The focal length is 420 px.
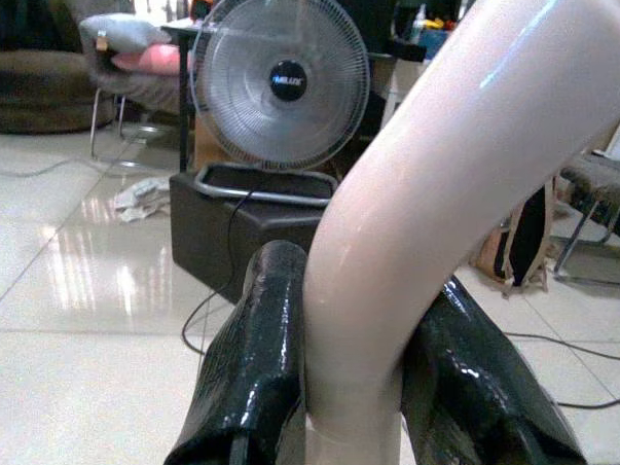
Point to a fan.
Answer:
(279, 81)

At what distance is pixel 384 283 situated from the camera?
64 mm

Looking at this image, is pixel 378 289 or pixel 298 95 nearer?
pixel 378 289

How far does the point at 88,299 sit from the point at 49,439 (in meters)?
0.378

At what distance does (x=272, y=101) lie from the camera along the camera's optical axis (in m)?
0.971

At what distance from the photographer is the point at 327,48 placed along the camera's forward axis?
0.966 m

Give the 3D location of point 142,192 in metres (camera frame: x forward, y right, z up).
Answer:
(1.447, -0.581, 0.137)

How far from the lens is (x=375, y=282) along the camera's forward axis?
0.064 m

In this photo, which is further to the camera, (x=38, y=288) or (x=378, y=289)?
(x=38, y=288)

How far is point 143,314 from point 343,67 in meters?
0.782

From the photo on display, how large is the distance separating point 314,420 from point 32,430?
3.045 ft

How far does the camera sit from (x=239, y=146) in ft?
3.283

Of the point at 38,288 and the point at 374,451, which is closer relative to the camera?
the point at 374,451

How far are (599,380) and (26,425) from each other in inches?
51.34

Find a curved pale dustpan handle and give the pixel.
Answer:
(445, 183)

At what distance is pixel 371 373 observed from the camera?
0.233ft

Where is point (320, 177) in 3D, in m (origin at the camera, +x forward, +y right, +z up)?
(1.183, 0.031, 0.156)

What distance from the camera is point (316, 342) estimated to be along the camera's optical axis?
7.1 cm

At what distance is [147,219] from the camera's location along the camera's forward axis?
4.693 feet
